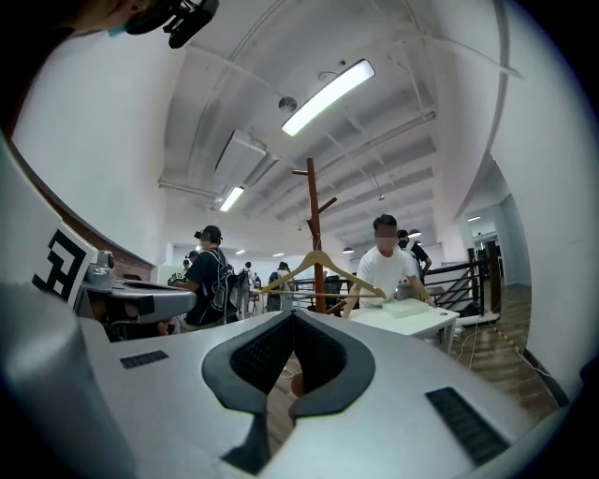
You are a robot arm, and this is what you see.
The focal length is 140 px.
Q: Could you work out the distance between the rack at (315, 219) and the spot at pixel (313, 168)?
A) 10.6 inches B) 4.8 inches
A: A
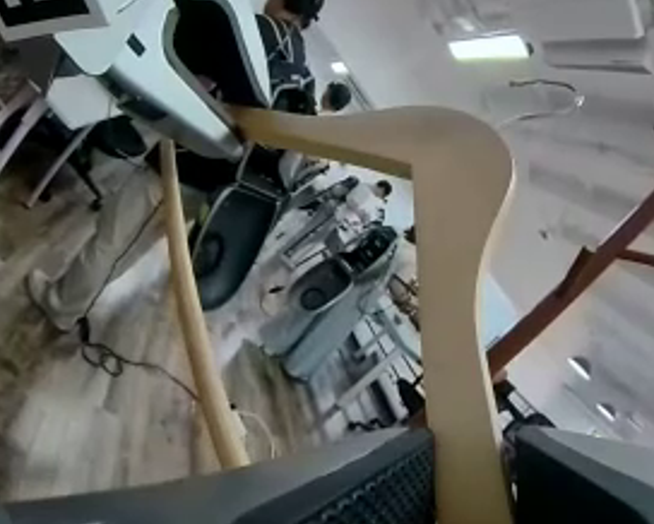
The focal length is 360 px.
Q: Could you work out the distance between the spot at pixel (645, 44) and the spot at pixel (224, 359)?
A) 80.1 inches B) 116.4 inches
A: B
